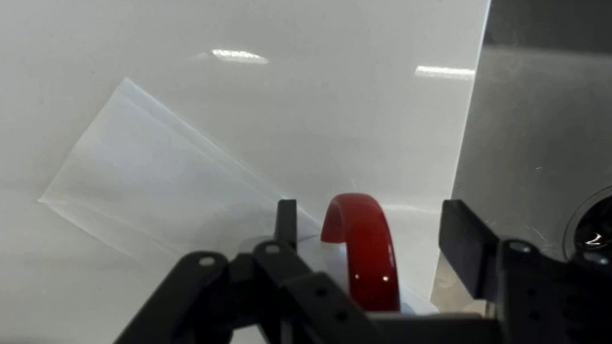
What's the distance to the red handle at (372, 258) from the camera position? 14.1cm
Looking at this photo, is the point at (423, 20) or the point at (453, 334) farther from where the picture was taken? the point at (423, 20)
How far does the point at (289, 162) lie from the point of view of this shot? 21.3cm
Tell me the distance between the flat white paper at (159, 173) and the red handle at (372, 258). 12.2cm
Judging from the image, how far is the point at (497, 178) from the point at (423, 20)? 27.0cm
Need depth of the flat white paper at (159, 173) from the camera. 20.9cm
camera distance: the point at (464, 256) less than the point at (521, 168)? Return a boolean. true
Depth of the point at (505, 89) from the viewer? 38.6cm
